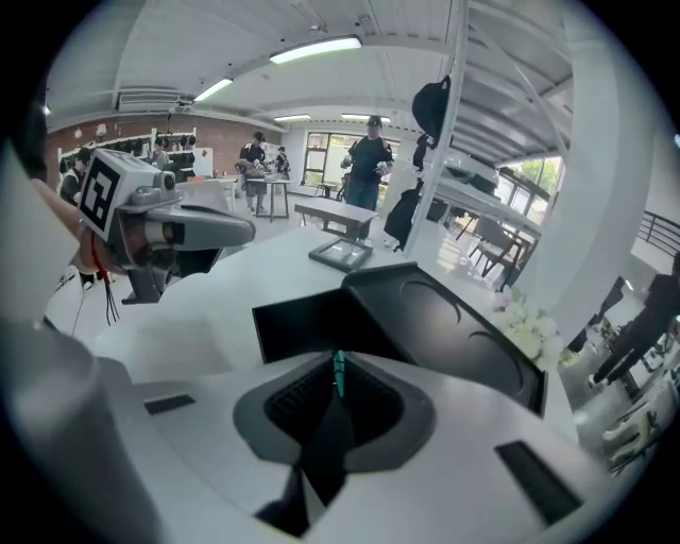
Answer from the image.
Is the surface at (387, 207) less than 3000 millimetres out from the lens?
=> No
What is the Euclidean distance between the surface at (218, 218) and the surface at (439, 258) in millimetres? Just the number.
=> 1139
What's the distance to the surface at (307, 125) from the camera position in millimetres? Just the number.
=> 4155
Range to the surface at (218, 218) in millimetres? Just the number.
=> 125
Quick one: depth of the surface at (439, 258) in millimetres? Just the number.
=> 968
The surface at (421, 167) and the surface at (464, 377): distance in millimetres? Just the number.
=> 1356
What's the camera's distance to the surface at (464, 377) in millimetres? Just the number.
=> 104
